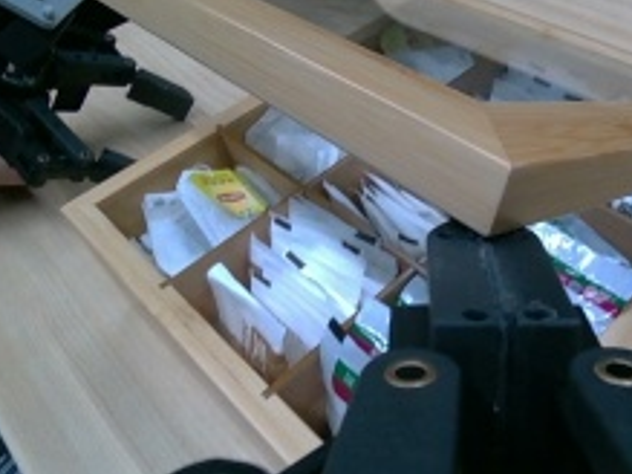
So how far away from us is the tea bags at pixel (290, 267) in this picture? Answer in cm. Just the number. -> 25.5
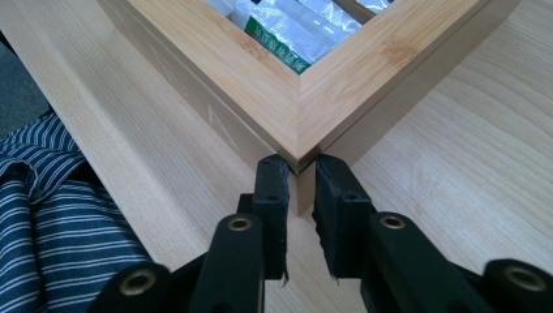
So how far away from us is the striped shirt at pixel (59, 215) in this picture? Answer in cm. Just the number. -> 19.4
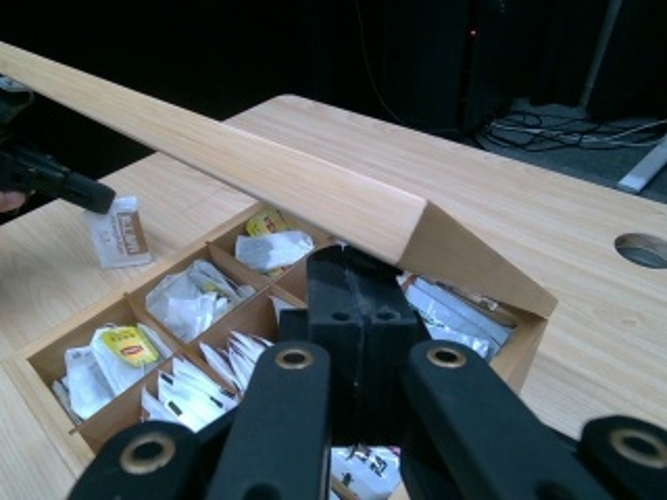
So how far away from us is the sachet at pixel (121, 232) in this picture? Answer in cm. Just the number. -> 40.5
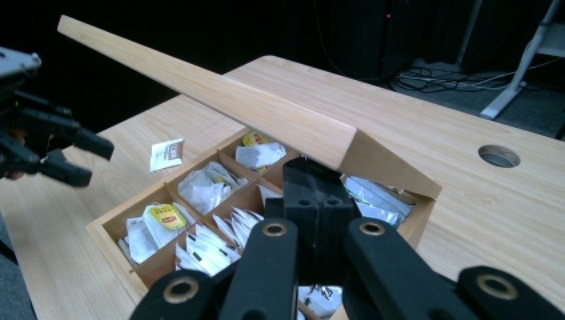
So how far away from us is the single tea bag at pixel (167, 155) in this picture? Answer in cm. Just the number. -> 45.5
